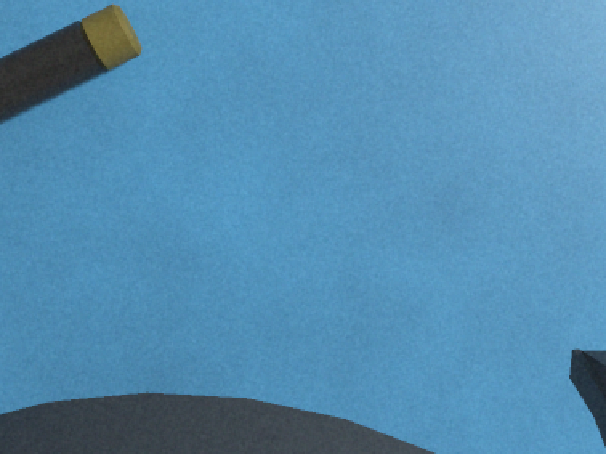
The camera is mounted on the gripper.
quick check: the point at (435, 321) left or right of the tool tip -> right
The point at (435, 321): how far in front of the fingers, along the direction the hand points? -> 6.6 cm
